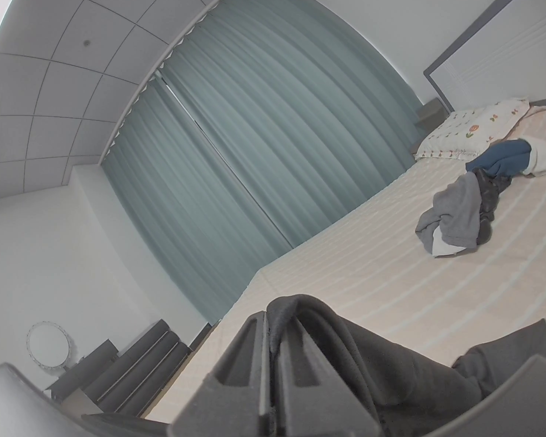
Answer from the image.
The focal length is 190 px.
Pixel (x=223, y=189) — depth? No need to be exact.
It's roughly 1.8 m from the lens.
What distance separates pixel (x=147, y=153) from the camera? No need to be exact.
1.9 m, roughly.
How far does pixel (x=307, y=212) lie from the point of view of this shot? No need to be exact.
It's 1.7 m away.
